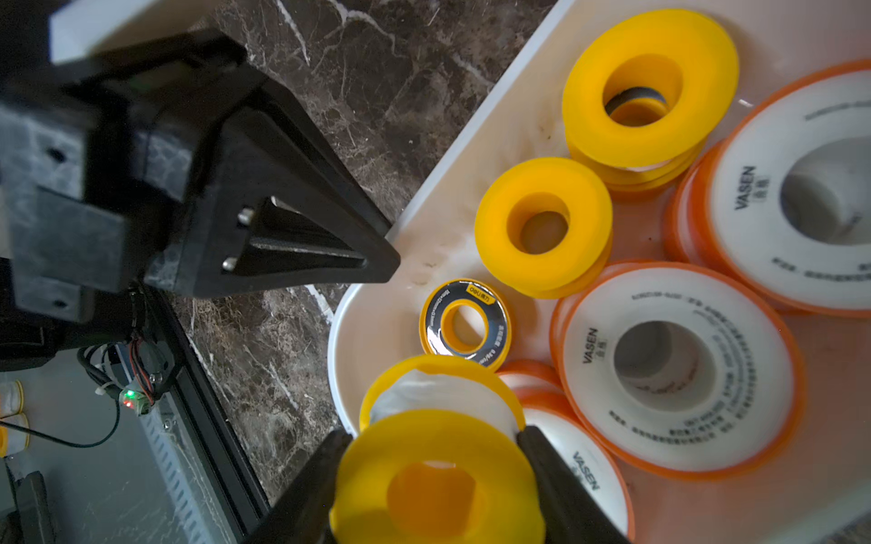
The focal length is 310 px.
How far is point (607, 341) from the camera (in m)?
0.12
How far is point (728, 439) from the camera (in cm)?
10.3
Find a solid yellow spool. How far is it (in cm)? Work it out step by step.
Location: (406, 501)
Edges: (336, 476), (534, 476)
Span in pixels = 534 - 336 = 198 px
Actual span ≈ 5.0 cm
Distance from the camera = focal length × actual span / span in pixels = 310 × 5.0 / 198 = 7.8 cm
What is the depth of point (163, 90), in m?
0.08
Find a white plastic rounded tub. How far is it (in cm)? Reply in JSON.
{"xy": [778, 25], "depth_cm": 11.0}
